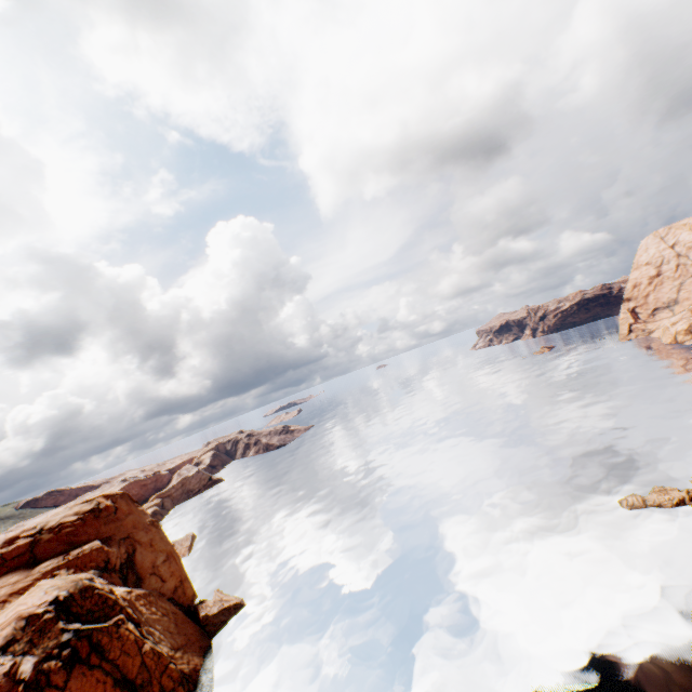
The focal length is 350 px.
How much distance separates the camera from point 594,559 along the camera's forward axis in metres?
31.6

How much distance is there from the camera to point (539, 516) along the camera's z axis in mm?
40344

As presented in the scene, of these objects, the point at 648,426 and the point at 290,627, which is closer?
the point at 290,627

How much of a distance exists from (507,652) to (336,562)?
24.9 metres

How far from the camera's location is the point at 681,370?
66375mm

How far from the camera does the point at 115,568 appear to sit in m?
41.3

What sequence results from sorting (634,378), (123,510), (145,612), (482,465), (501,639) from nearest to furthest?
(501,639) → (145,612) → (123,510) → (482,465) → (634,378)

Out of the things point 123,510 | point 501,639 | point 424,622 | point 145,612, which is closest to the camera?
point 501,639

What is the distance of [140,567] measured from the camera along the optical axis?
4534 centimetres

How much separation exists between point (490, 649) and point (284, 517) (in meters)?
48.7

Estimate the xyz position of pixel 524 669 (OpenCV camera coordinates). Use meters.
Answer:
(12.75, 23.08, 24.66)

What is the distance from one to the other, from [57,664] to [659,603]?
43385 millimetres

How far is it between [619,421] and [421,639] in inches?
1863

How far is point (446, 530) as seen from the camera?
4438cm

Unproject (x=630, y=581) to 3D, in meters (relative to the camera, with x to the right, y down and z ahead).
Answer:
(23.24, 19.18, 28.22)

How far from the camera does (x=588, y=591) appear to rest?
28.7m

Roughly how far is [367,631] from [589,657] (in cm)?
1847

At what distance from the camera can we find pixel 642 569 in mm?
28859

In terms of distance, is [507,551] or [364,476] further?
[364,476]

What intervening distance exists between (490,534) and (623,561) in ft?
42.4

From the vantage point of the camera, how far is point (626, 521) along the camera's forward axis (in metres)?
34.6

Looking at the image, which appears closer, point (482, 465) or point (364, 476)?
point (482, 465)

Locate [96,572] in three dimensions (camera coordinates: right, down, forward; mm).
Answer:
(-28272, 25696, 39250)
